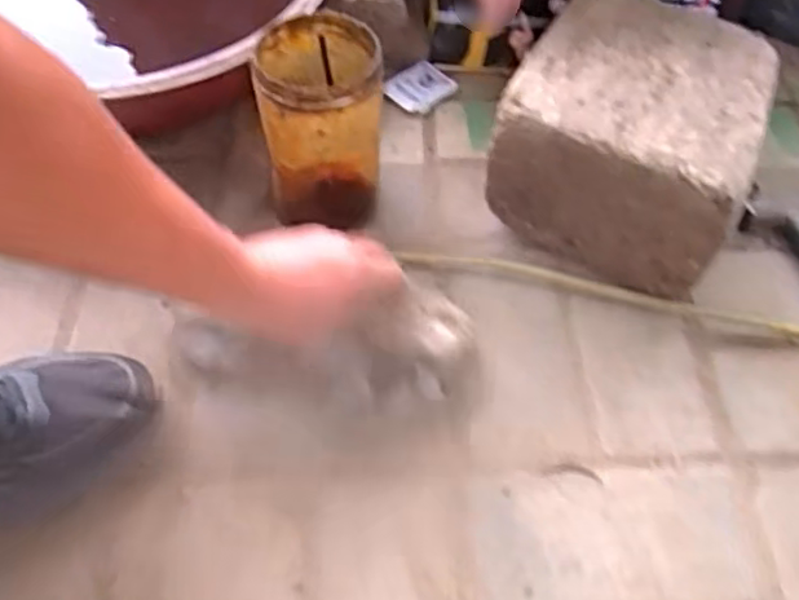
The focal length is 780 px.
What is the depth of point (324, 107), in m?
0.608
